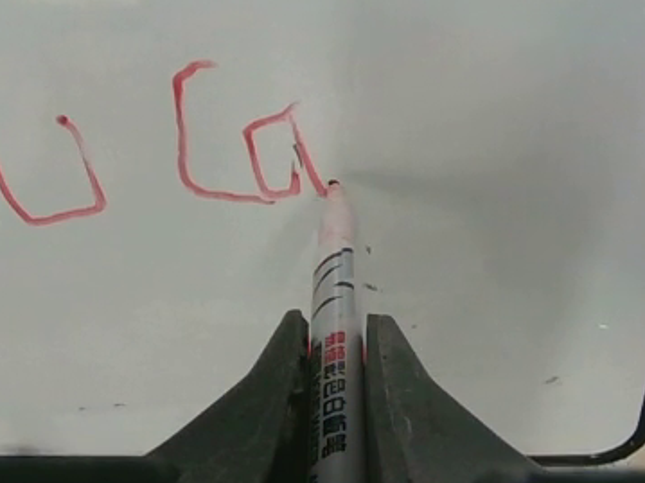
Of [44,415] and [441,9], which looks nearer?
[441,9]

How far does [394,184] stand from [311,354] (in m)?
0.083

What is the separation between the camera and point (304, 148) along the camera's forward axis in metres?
0.205

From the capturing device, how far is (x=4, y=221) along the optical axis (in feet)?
0.748

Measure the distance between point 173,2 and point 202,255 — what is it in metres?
0.075

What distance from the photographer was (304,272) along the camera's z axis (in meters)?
0.229

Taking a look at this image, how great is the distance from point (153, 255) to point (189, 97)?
0.053m

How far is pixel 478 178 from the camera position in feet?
0.673

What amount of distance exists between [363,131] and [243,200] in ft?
0.131

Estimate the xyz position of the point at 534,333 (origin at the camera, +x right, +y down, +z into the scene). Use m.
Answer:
(0.064, 0.028, 0.233)

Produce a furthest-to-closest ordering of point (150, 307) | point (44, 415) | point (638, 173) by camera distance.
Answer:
point (44, 415)
point (150, 307)
point (638, 173)

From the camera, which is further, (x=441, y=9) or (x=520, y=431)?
(x=520, y=431)

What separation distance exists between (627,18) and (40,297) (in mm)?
185

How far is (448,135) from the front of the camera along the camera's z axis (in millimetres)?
199

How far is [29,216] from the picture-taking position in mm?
226

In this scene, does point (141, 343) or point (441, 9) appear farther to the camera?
point (141, 343)

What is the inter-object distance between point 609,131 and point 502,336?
7.2 centimetres

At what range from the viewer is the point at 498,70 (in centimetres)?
18.8

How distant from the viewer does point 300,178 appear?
0.210m

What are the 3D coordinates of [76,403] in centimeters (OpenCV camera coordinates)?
(-8.4, 5.6, 27.0)

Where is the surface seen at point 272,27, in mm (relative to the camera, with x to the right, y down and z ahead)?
(-12, -51, 187)

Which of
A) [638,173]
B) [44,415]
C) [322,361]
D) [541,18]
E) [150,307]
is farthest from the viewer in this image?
[44,415]

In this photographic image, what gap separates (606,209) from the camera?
0.678ft
